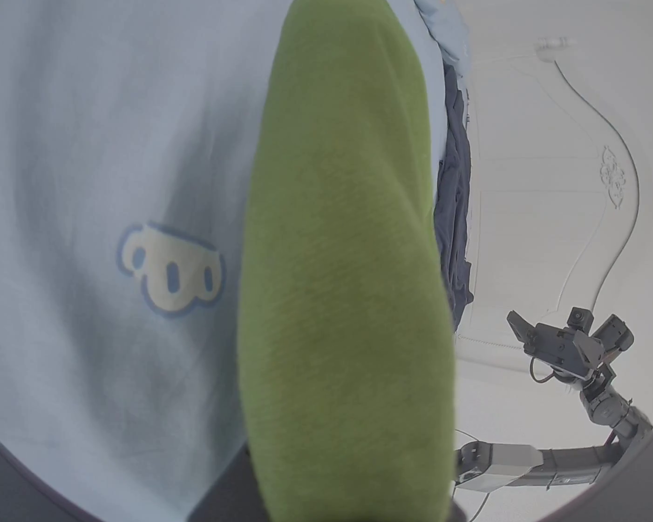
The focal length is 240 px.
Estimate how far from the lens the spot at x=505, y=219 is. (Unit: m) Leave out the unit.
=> 0.723
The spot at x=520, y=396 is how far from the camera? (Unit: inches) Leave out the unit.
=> 23.6
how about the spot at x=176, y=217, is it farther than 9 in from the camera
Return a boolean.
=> false
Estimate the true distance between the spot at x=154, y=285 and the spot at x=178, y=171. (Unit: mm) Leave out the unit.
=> 51
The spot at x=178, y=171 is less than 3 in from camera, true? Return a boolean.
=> false
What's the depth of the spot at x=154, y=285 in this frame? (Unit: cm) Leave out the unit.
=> 9.0
